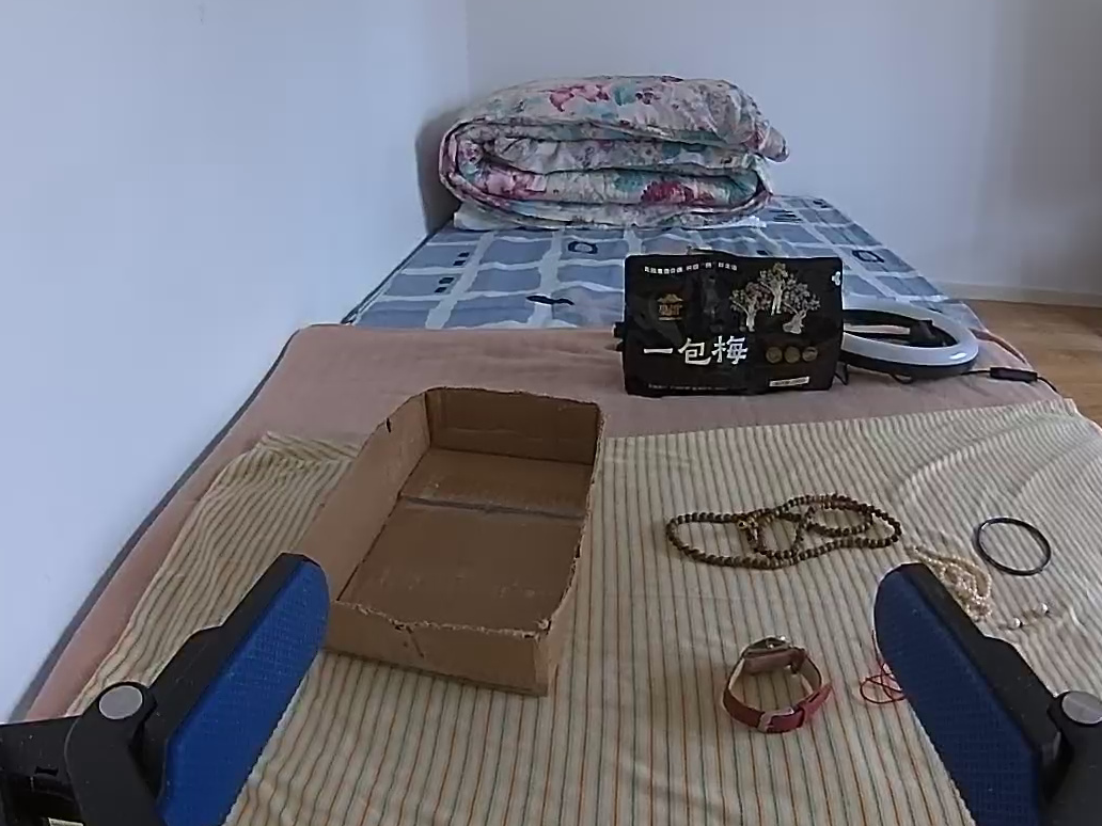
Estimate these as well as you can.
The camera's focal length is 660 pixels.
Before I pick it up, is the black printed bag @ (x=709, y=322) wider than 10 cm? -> Yes.
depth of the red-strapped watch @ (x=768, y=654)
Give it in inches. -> 14.2 in.
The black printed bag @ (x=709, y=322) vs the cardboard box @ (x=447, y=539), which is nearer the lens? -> The cardboard box.
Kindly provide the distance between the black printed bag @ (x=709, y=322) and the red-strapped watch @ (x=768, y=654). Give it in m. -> 0.386 m.
